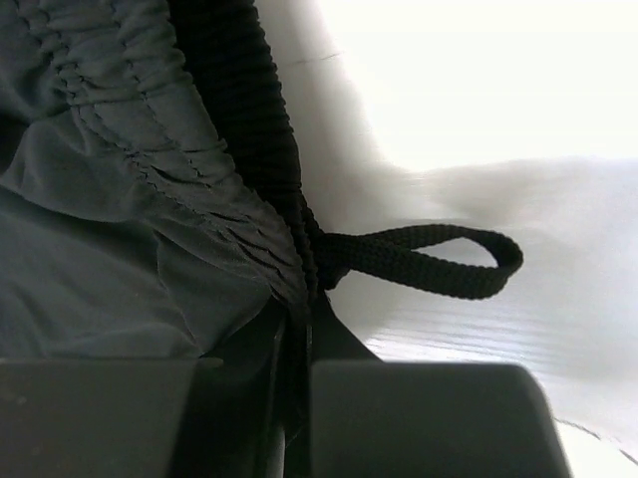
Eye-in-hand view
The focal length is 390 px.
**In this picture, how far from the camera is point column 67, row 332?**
8.6 inches.

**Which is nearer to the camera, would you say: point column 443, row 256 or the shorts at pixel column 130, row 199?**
Point column 443, row 256.

